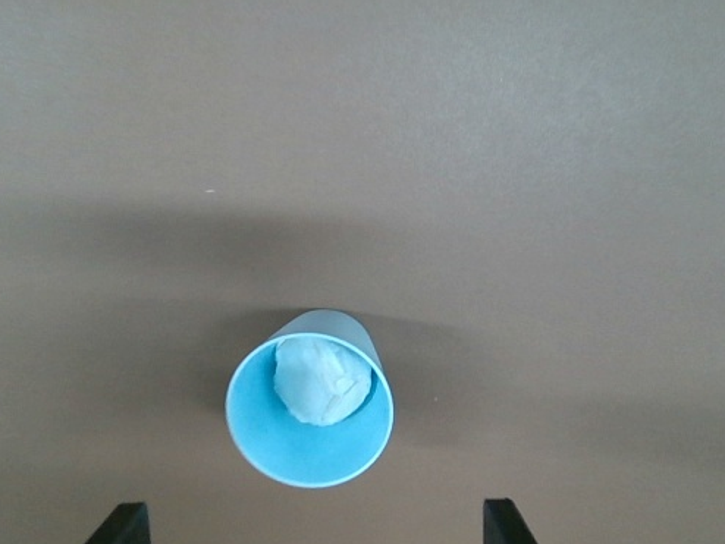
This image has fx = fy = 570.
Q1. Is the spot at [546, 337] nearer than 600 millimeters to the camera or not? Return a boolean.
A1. true

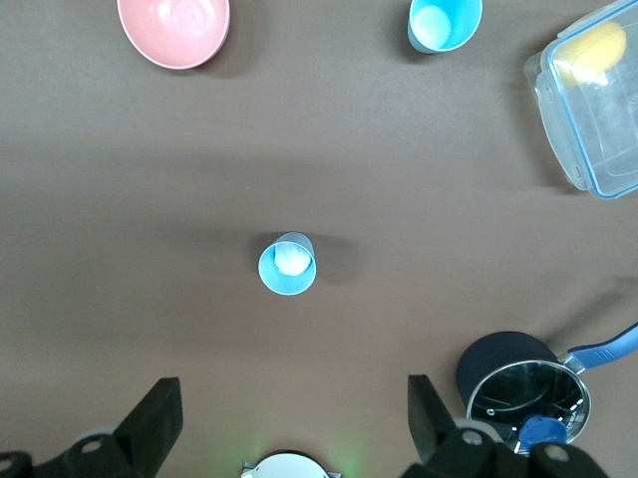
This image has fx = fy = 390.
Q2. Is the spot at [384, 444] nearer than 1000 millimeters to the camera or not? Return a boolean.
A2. true

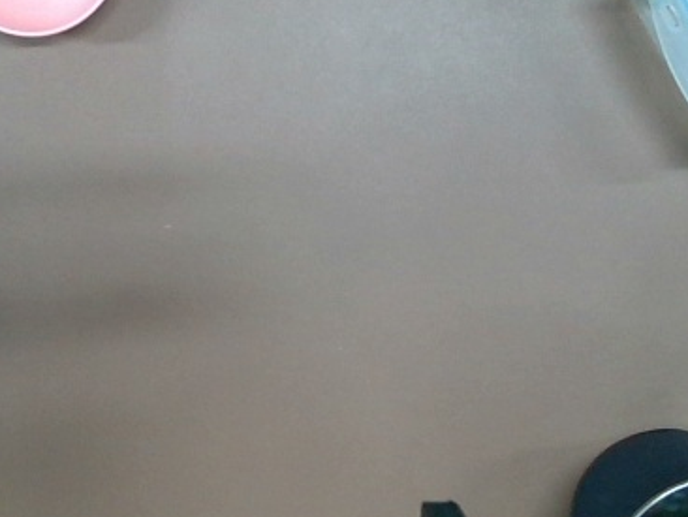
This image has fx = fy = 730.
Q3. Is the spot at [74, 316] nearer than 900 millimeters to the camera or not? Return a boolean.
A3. true

